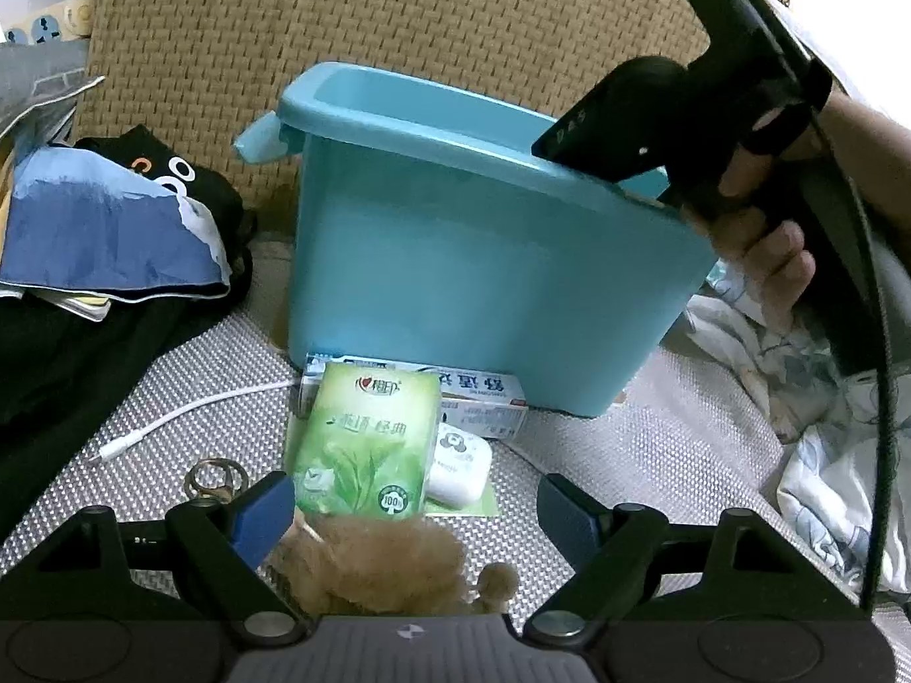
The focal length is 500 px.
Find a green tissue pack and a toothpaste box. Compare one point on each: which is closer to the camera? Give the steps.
Green tissue pack: at (364, 455), depth: about 19.5 cm
Toothpaste box: at (478, 402), depth: about 26.0 cm
Comparison: 19.5 < 26.0
Closer to the camera: green tissue pack
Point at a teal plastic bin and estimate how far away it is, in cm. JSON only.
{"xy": [445, 246], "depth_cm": 22.7}
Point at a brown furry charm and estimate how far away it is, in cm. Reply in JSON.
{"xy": [342, 566], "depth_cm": 15.0}
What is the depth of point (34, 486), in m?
0.164
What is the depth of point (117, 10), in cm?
30.8
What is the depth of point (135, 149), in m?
0.313
